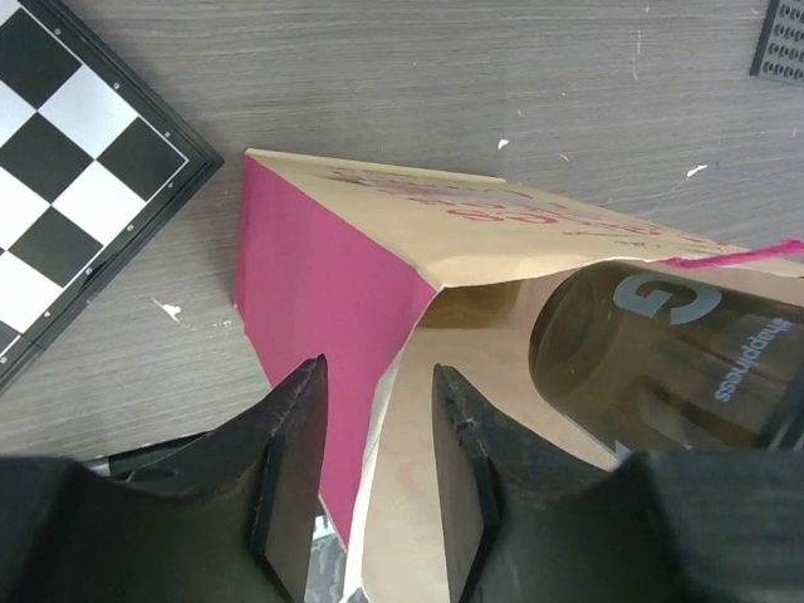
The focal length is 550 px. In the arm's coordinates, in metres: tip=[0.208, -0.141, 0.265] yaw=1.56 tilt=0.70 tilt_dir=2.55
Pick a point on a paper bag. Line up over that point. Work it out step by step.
Paper bag: at (369, 238)
Going straight down, the gripper lands at: (367, 360)
Error right in the picture ≈ 0.007 m
Error up in the picture ≈ 0.033 m
Picture right, in the arm's axes = (cos(yaw), sin(yaw)) = (cos(1.56), sin(1.56)) = (0.011, 1.000)
Picture up, in the arm's axes = (-sin(yaw), cos(yaw)) = (-1.000, 0.011)
Move = error right · picture right + error up · picture up = 0.007 · (0.011, 1.000) + 0.033 · (-1.000, 0.011) = (-0.033, 0.007) m
Goal = tip + move = (0.208, -0.141) + (-0.033, 0.007) = (0.175, -0.134) m
Length of the move = √((-0.033)² + 0.007²) = 0.034 m
Lined up before moving (within 0.02 m)? 0.034 ≥ 0.02, so no
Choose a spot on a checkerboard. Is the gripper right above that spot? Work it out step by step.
Checkerboard: at (29, 162)
Going straight down, the gripper lands at: (367, 360)
Error right in the picture ≈ -0.106 m
Error up in the picture ≈ 0.048 m
Picture right, in the arm's axes = (cos(yaw), sin(yaw)) = (cos(1.56), sin(1.56)) = (0.011, 1.000)
Picture up, in the arm's axes = (-sin(yaw), cos(yaw)) = (-1.000, 0.011)
Move = error right · picture right + error up · picture up = -0.106 · (0.011, 1.000) + 0.048 · (-1.000, 0.011) = (-0.049, -0.105) m
Goal = tip + move = (0.208, -0.141) + (-0.049, -0.105) = (0.159, -0.246) m
Length of the move = √((-0.049)² + (-0.105)²) = 0.116 m
Lined up (within 0.02 m)? 0.116 ≥ 0.02, so no
